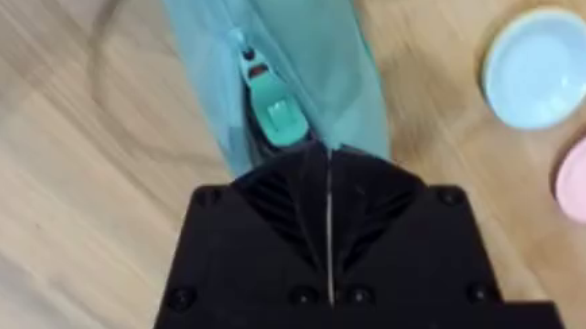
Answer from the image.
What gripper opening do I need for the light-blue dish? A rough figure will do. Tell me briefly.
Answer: About 8 cm.
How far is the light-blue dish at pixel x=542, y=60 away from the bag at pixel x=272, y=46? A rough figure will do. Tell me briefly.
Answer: Approximately 20 cm.
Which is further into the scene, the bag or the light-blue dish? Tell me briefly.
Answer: Looks like the light-blue dish.
